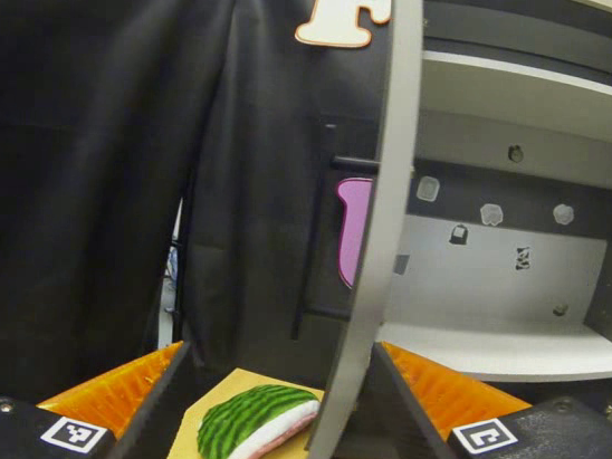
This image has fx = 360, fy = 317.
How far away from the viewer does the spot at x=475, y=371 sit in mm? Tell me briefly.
Roughly 398 mm from the viewpoint.
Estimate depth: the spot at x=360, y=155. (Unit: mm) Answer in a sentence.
That's 693 mm.
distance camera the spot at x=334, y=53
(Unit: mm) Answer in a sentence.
It's about 676 mm away.
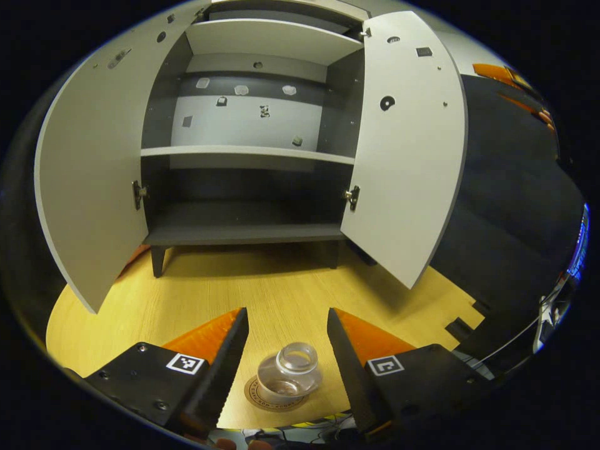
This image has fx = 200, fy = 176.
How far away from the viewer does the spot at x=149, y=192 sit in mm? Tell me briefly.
Roughly 339 mm from the viewpoint.
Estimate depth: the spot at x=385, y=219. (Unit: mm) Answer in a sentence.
That's 320 mm.
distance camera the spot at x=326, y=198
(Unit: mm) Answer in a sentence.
It's about 540 mm away.
